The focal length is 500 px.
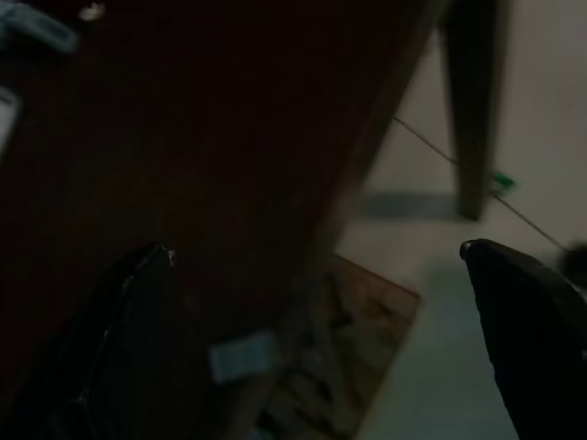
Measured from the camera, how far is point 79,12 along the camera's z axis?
0.250 metres

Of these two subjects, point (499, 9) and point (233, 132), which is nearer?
point (233, 132)

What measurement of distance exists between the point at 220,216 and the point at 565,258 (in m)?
0.775

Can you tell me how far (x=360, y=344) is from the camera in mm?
861

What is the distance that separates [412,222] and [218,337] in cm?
77.5

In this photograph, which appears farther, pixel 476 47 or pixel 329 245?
pixel 476 47

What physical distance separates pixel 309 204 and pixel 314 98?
0.043 meters

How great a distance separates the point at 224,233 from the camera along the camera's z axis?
0.177 metres

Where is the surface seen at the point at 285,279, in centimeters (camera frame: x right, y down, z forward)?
(-0.3, 1.9, 16.5)

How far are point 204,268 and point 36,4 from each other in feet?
0.661

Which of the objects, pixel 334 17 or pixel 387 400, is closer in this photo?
pixel 334 17

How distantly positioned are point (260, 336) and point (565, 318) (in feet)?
0.320

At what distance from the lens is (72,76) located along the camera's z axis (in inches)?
9.35

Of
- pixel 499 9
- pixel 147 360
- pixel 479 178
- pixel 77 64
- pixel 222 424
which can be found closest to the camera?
pixel 147 360

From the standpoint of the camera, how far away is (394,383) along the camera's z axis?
2.774 ft

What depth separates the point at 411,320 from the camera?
2.790 feet

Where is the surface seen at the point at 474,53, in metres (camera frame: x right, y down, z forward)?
(0.153, -0.141, 0.422)

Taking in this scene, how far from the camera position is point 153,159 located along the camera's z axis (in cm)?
19.9

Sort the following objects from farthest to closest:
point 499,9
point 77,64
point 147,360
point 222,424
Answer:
point 499,9, point 77,64, point 222,424, point 147,360

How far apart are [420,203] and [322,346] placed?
308 millimetres

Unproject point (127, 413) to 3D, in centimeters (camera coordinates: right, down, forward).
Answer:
(-2.7, 3.1, 8.1)

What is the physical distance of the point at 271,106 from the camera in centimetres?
18.8

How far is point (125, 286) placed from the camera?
0.281 ft
